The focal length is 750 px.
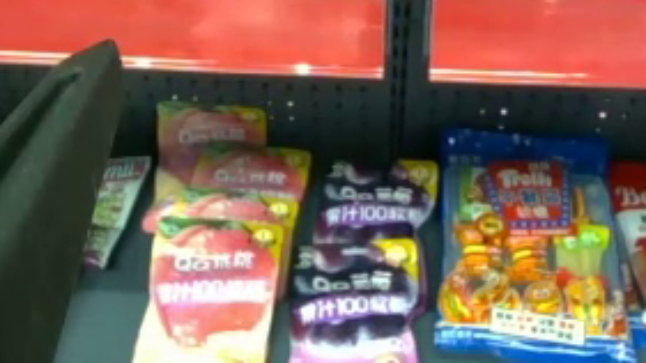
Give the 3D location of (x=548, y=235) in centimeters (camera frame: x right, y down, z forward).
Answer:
(19.6, 4.7, 66.1)

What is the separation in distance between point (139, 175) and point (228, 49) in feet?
1.588

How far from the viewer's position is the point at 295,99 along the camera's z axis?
748 millimetres

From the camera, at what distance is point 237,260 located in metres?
0.647

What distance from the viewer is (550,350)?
60.4 centimetres

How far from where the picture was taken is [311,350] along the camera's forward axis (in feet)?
2.037

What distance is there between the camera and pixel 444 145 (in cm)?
73.1

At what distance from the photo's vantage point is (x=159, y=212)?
2.291ft

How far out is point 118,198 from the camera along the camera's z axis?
0.745 m

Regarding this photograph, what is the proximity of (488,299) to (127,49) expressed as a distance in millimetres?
406

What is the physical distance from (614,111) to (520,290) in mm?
220

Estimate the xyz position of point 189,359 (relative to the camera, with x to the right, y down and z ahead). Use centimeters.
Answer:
(-10.4, 13.8, 62.0)

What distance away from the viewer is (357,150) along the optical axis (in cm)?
76.6

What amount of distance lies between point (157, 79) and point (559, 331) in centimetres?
44.3

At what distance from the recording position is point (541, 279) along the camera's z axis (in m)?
0.635

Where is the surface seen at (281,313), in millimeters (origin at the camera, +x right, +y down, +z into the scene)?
(-34, 108, 647)

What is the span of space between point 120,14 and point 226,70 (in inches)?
1.92

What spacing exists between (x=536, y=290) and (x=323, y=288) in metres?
0.178
